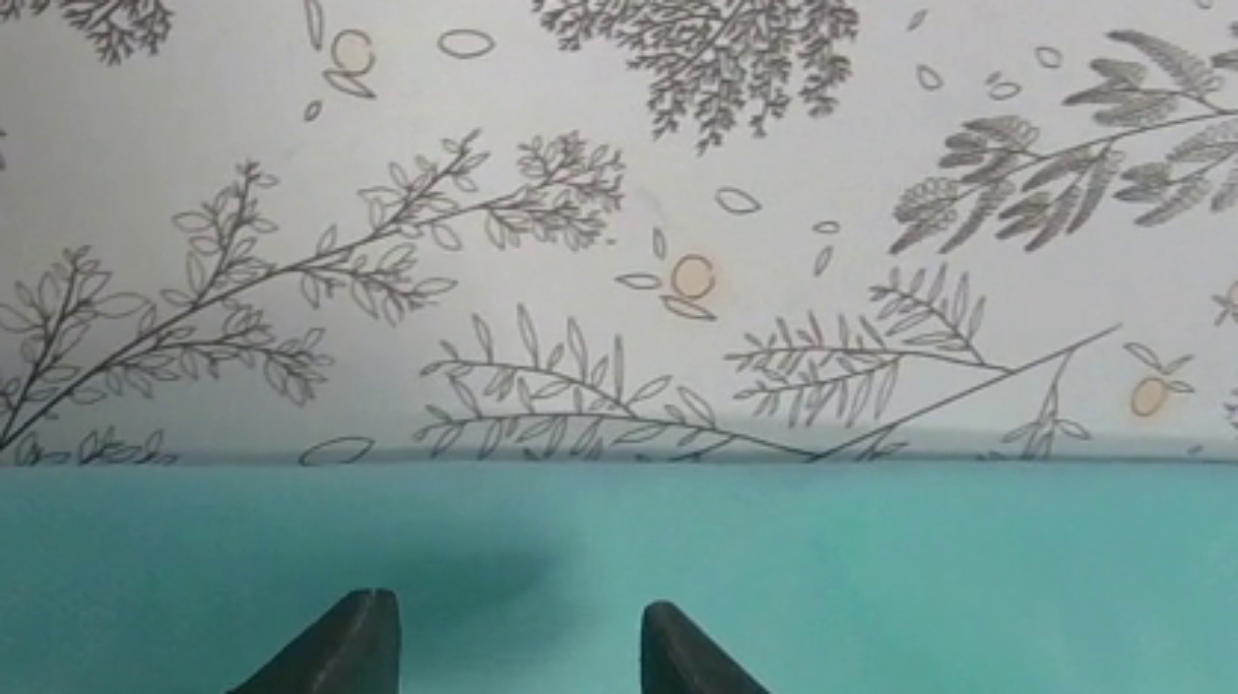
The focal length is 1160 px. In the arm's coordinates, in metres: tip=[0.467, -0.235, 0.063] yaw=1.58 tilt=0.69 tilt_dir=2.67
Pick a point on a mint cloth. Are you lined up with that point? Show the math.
Mint cloth: at (1091, 648)
Going straight down, the gripper lands at: (433, 539)
Gap right in the image ≈ 0.141 m
Gap up in the image ≈ -0.039 m
Image right, in the arm's axes = (cos(yaw), sin(yaw)) = (cos(1.58), sin(1.58)) = (-0.009, 1.000)
Image up, in the arm's axes = (-sin(yaw), cos(yaw)) = (-1.000, -0.009)
Move = gap right × image right + gap up × image up = 0.141 × (-0.009, 1.000) + (-0.039) × (-1.000, -0.009) = (0.038, 0.141) m
New position = tip + move = (0.467, -0.235) + (0.038, 0.141) = (0.505, -0.094) m
Distance to move = √(0.038² + 0.141²) = 0.146 m
Lined up (within 0.02 m)? 0.146 ≥ 0.02, so no
